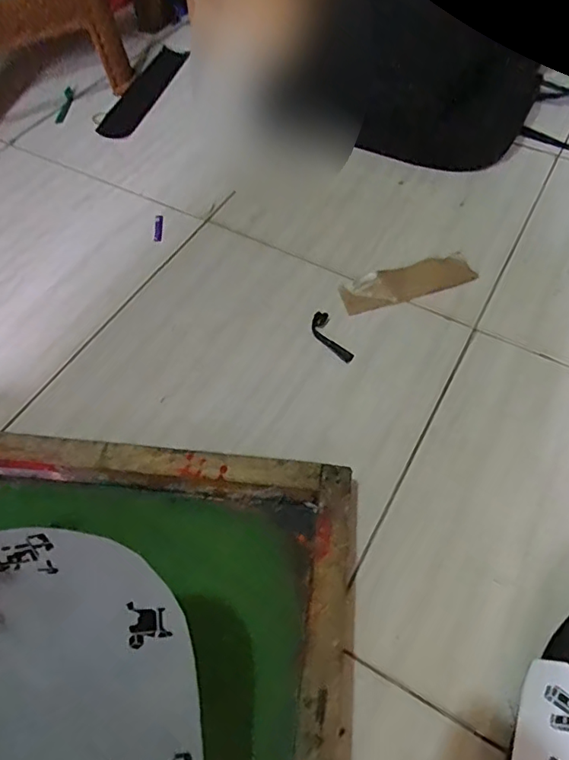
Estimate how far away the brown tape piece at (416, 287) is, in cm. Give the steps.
Endpoints: (341, 300), (469, 266)
Actual size ≈ 17.3 cm
Size in the image = sqrt((469 - 341)^2 + (300 - 266)^2) = 132 px
Focal length ≈ 530 px
Depth = focal length * actual size / size in the image = 530 * 17.3 / 132 = 69.5 cm
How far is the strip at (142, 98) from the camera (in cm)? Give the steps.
Endpoints: (178, 52), (106, 138)
Actual size ≈ 20.7 cm
Size in the image = sqrt((178 - 106)^2 + (138 - 52)^2) = 112 px
Depth = focal length * actual size / size in the image = 530 * 20.7 / 112 = 98.0 cm
